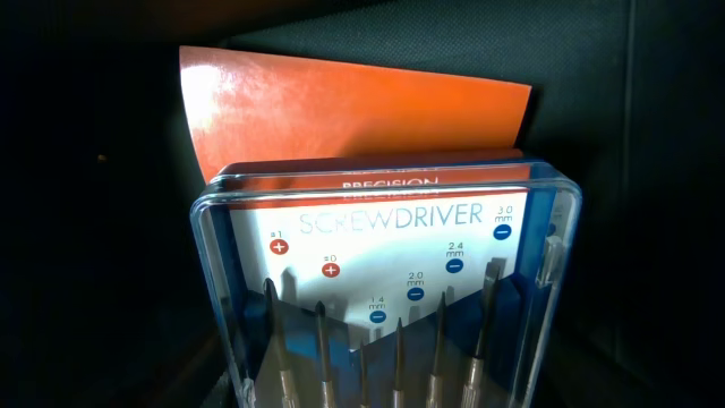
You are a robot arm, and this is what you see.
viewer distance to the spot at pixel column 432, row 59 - 10.6 cm
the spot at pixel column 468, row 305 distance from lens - 7.7 cm
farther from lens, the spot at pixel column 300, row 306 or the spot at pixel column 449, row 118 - the spot at pixel column 449, row 118
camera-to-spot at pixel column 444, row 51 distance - 10.5 cm
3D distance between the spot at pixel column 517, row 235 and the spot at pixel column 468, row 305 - 1.8 cm
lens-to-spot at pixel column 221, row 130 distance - 11.3 cm
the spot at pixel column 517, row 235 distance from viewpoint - 7.2 cm
